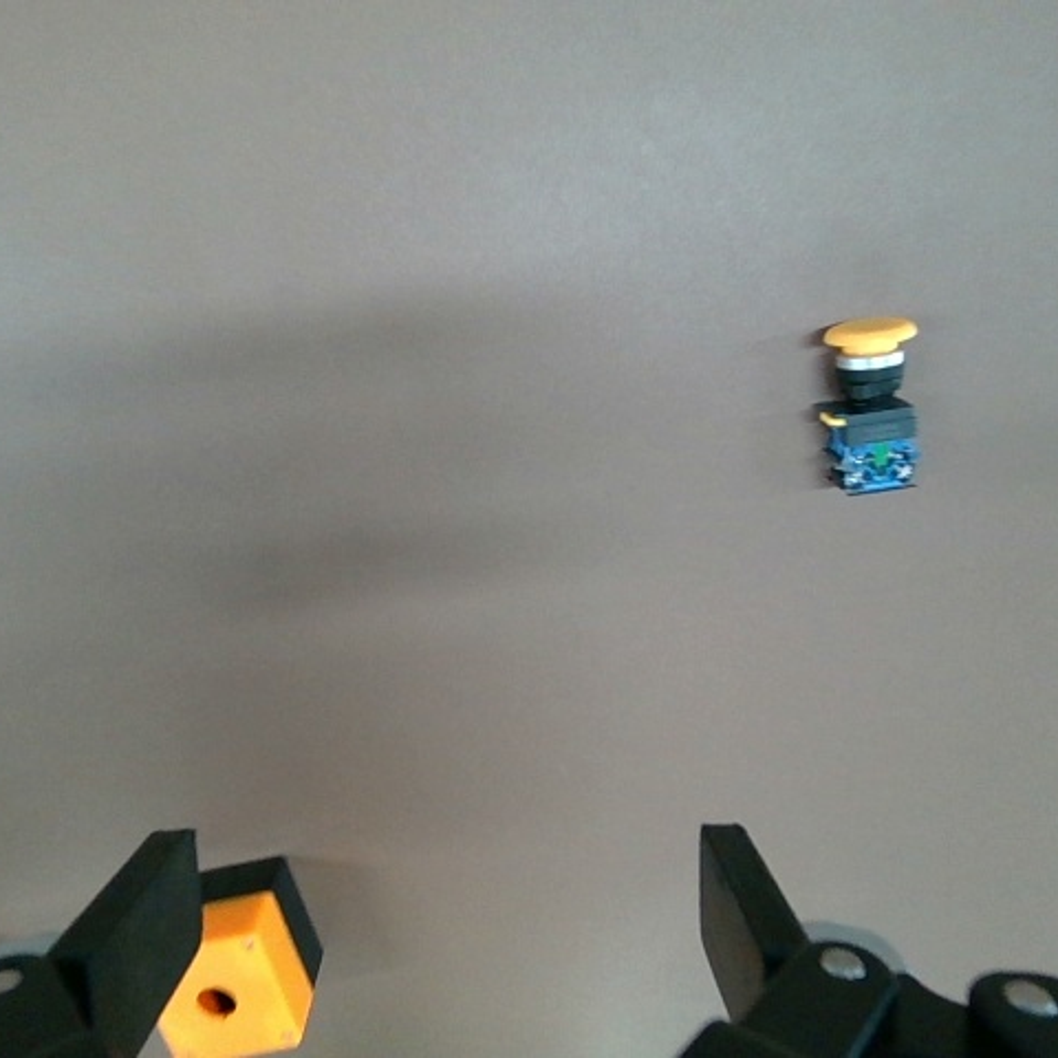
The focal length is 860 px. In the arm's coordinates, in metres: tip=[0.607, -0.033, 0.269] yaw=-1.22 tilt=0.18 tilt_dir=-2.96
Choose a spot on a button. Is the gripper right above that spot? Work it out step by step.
Button: pixel (867, 395)
Going straight down, the gripper lands at: (495, 488)
Gap right in the image ≈ 0.174 m
Gap up in the image ≈ 0.049 m
Image right, in the arm's axes = (cos(yaw), sin(yaw)) = (cos(-1.22), sin(-1.22)) = (0.344, -0.939)
Image up, in the arm's axes = (-sin(yaw), cos(yaw)) = (0.939, 0.344)
Move = gap right × image right + gap up × image up = 0.174 × (0.344, -0.939) + 0.049 × (0.939, 0.344) = (0.106, -0.147) m
New position = tip + move = (0.607, -0.033) + (0.106, -0.147) = (0.713, -0.180) m
Distance to move = √(0.106² + (-0.147)²) = 0.181 m
Lined up (within 0.02 m)? 0.181 ≥ 0.02, so no
